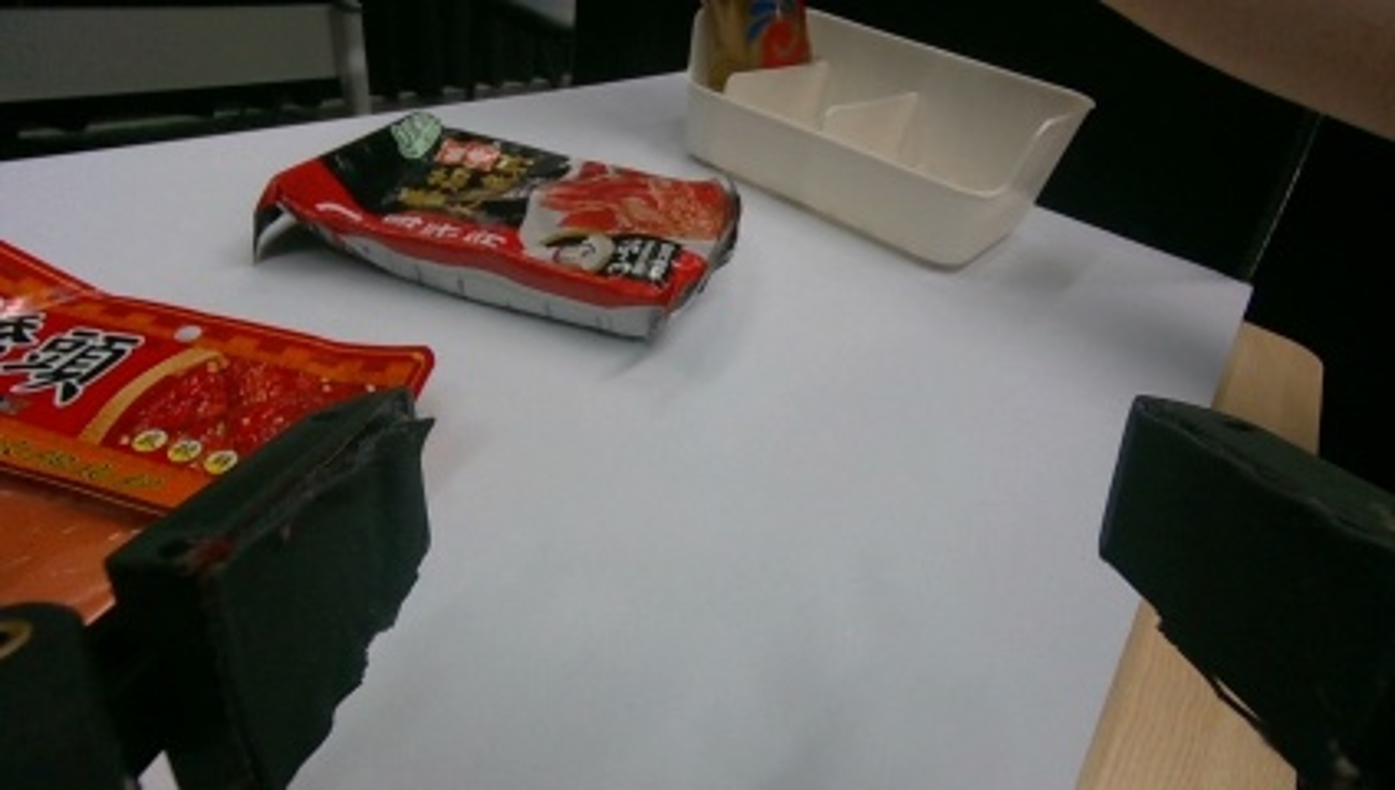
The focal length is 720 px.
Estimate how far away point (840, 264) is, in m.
0.406
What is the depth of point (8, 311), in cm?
24.1
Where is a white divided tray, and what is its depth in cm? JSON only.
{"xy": [909, 139], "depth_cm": 52.1}
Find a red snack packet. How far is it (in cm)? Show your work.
Position in the image: (583, 241)
Endpoints: (289, 170), (716, 268)
Size in pixels = √((716 − 289)² + (268 − 170)²) = 438 px
True size ≈ 19.2 cm
Depth = focal length × true size / size in pixels = 720 × 19.2 / 438 = 31.6 cm
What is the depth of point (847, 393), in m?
0.306
